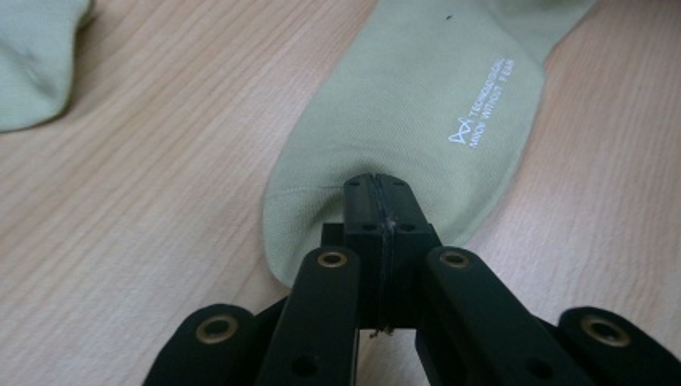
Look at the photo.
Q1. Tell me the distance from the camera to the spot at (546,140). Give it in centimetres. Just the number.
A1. 13.1

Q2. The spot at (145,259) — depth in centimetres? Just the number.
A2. 10.6

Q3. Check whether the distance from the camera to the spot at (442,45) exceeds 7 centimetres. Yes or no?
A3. Yes

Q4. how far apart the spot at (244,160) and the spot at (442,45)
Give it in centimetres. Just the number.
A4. 8.7

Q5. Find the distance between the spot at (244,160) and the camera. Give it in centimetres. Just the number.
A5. 12.2

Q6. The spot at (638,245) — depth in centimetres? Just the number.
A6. 11.4

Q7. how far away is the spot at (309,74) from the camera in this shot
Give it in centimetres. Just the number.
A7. 13.9

